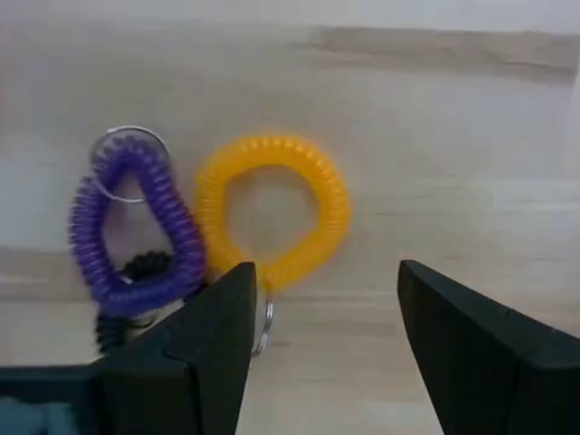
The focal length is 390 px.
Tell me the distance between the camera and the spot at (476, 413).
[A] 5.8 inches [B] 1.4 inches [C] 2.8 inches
[C]
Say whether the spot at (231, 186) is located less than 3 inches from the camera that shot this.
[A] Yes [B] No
[B]
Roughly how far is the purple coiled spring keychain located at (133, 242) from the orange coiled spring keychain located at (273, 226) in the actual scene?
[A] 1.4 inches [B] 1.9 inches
[B]
